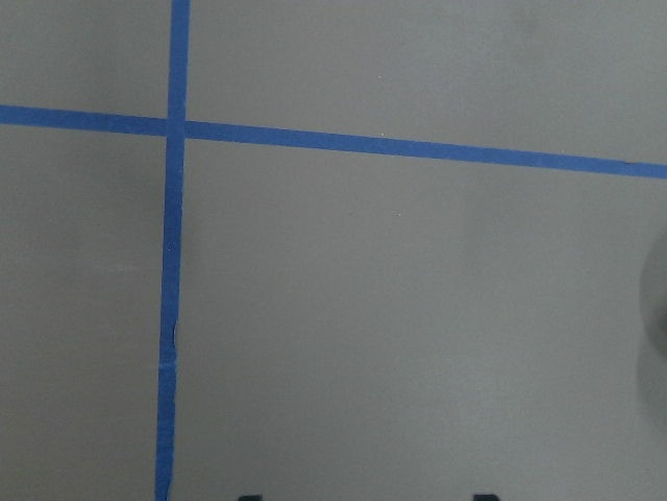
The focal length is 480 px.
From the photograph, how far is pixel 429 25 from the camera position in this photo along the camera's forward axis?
30.4 cm

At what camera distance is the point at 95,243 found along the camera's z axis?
0.268 m

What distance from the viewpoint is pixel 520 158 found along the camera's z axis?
32.1 cm

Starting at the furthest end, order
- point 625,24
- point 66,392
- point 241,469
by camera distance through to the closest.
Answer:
point 625,24
point 241,469
point 66,392

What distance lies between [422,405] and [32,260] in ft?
0.807

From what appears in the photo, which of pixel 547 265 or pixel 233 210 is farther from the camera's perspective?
pixel 547 265

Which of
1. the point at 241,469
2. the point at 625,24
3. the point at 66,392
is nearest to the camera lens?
the point at 66,392

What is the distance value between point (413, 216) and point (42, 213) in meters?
0.213

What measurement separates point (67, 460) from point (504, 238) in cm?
29.6

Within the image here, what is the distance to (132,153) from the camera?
270 mm

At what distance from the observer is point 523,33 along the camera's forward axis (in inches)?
12.51

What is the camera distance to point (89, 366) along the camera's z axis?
0.270m

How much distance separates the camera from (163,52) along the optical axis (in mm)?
271

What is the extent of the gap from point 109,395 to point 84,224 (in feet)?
0.316

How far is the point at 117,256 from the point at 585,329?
1.009 feet

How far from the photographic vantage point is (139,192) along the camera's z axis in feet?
0.891

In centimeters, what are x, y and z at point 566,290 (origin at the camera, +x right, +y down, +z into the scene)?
(16.0, 2.6, 33.2)

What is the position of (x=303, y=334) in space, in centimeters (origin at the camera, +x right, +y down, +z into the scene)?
(-1.8, 5.0, 29.5)

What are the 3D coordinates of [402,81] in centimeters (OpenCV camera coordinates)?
(4.3, -10.6, 30.2)

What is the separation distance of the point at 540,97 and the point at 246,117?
0.637 ft

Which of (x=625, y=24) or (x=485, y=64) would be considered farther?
(x=625, y=24)

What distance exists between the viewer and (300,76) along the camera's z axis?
0.947ft

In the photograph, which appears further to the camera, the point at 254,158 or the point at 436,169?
the point at 436,169
